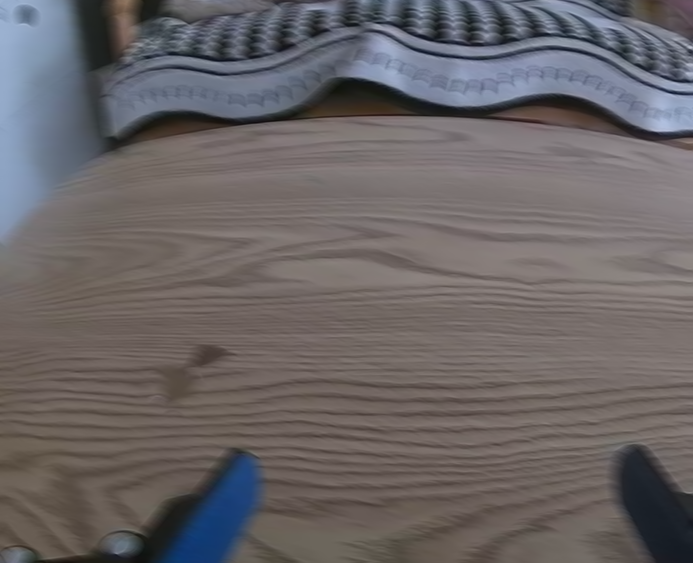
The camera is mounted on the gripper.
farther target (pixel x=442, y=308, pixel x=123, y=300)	Pixel x=123, y=300.
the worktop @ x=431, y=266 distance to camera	24 cm.
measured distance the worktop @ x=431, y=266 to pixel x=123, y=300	19 cm.
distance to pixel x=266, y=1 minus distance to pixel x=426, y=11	12 cm.
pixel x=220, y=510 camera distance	9 cm.
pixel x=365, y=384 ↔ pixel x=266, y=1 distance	101 cm.
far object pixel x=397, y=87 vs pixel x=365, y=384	Pixel x=397, y=87.
